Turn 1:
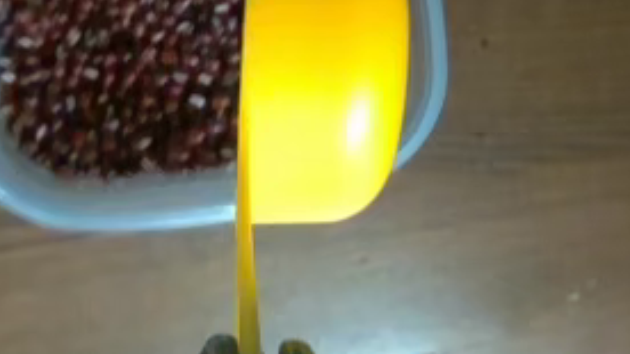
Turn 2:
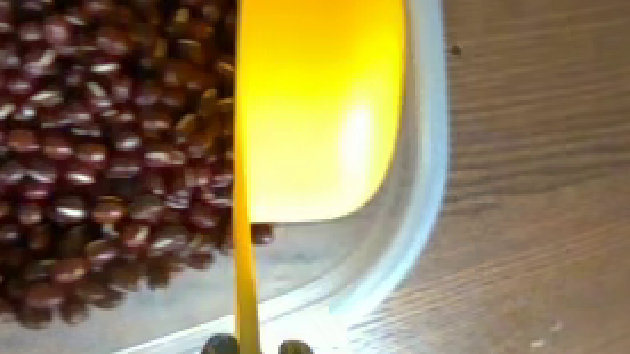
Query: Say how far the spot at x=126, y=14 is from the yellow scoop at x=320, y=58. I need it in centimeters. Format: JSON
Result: {"value_cm": 5.4}
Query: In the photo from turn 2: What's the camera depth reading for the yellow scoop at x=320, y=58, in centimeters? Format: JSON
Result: {"value_cm": 12.4}
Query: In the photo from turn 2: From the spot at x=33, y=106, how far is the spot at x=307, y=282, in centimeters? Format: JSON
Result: {"value_cm": 12.2}
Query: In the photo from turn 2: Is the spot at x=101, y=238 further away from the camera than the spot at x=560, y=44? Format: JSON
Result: {"value": false}
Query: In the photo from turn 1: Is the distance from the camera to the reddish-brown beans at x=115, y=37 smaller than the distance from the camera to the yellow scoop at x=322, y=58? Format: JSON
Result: {"value": false}
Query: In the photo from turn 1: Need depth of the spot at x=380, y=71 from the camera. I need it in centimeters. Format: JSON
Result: {"value_cm": 12.7}
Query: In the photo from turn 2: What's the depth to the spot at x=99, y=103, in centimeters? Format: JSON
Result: {"value_cm": 15.7}
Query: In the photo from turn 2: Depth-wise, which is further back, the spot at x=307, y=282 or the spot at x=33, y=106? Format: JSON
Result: {"value": "spot at x=307, y=282"}
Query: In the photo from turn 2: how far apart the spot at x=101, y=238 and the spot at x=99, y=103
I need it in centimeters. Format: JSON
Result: {"value_cm": 3.0}
